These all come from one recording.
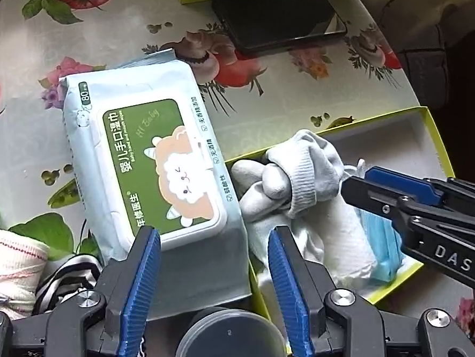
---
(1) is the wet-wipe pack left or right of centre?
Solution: left
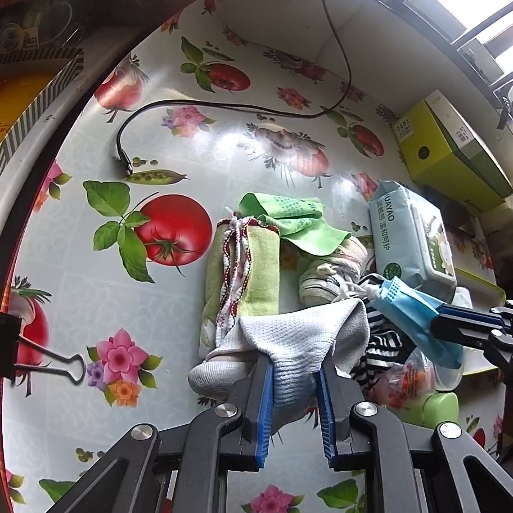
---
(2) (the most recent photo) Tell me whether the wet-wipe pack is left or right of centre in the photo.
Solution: right
